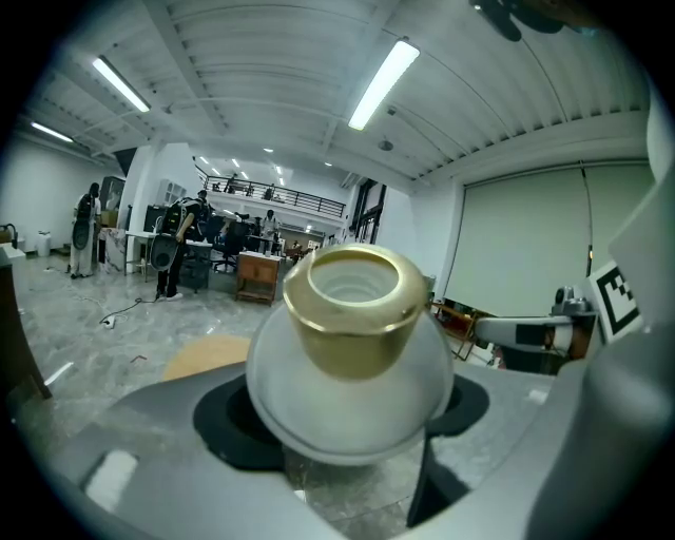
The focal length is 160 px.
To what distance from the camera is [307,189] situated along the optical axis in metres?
6.001

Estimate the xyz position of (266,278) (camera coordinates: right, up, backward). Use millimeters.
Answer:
(-1059, -80, -2153)

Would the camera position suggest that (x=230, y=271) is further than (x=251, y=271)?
Yes

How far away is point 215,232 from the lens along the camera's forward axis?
2636mm

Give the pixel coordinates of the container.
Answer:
[353,359]

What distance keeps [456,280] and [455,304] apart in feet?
1.436

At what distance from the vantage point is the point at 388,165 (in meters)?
2.369

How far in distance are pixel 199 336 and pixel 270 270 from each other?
123.5 cm

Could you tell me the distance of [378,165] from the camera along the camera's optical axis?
8.004 feet

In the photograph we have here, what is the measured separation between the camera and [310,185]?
5990 mm

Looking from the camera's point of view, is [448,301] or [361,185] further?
[361,185]

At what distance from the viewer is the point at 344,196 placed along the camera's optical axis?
6424 mm

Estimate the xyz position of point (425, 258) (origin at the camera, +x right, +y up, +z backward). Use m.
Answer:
(1.322, 0.226, -2.300)

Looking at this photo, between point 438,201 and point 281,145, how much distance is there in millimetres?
2615

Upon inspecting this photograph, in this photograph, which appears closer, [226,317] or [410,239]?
[226,317]

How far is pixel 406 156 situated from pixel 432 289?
2.059 meters

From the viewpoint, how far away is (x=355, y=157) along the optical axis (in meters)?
2.331

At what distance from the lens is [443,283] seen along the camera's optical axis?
2003 millimetres
